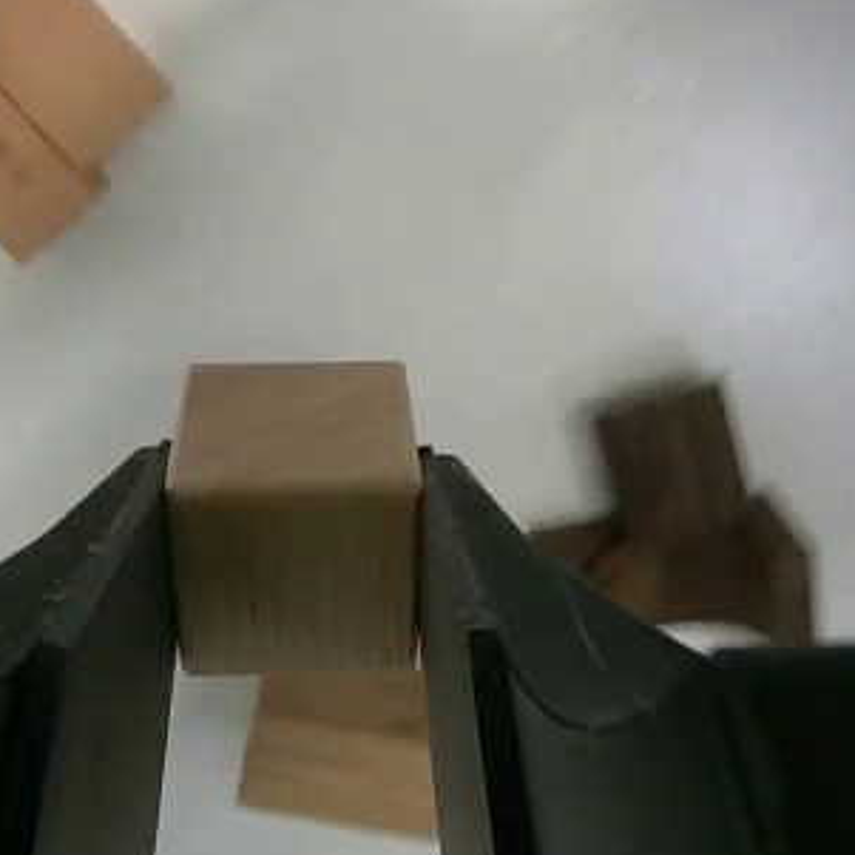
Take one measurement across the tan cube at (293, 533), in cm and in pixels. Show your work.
Actual span ~ 3.9 cm
Endpoints: (293, 365), (293, 671)
Span in pixels = 671 - 365 = 306 px
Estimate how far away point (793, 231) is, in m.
0.251
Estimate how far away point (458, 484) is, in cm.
12.4
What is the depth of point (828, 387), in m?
0.263
